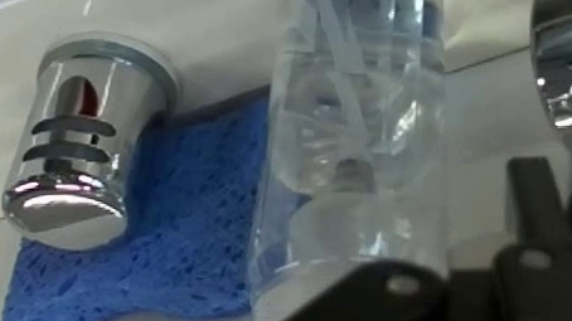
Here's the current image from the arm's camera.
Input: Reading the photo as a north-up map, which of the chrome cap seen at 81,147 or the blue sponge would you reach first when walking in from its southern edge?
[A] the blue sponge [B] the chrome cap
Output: A
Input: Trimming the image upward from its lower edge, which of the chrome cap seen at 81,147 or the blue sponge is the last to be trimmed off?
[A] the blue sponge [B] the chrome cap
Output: B
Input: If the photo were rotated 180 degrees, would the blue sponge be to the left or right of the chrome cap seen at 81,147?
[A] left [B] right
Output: A
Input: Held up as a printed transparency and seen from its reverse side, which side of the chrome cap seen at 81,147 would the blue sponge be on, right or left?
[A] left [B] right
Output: A
